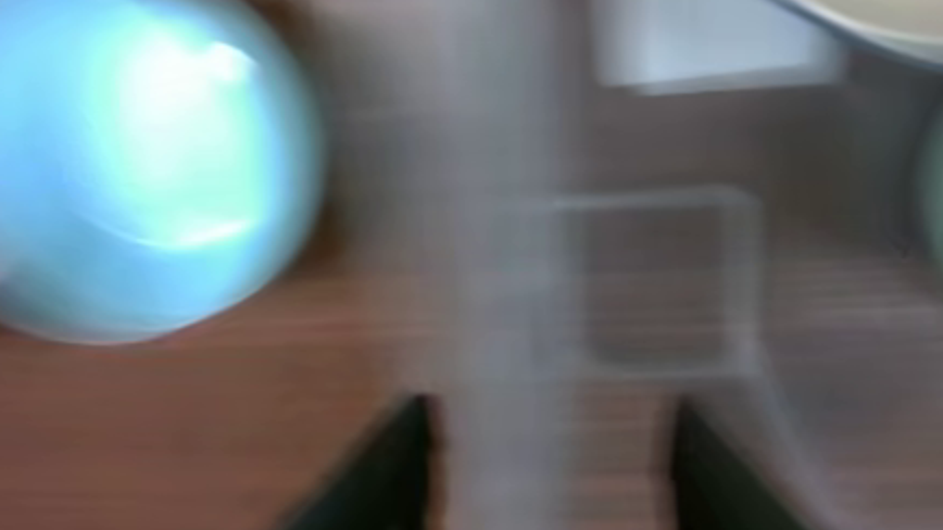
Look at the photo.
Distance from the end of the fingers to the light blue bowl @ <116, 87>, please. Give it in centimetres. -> 24.1
